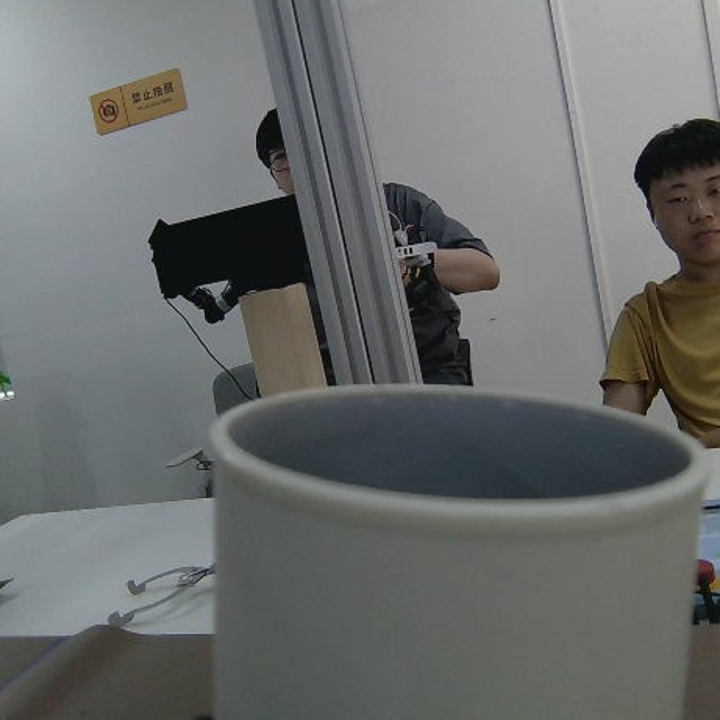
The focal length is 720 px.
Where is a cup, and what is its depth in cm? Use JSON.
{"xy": [439, 552], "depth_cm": 8.0}
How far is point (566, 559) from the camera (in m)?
0.08
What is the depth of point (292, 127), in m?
0.53
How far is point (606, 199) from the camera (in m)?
2.30
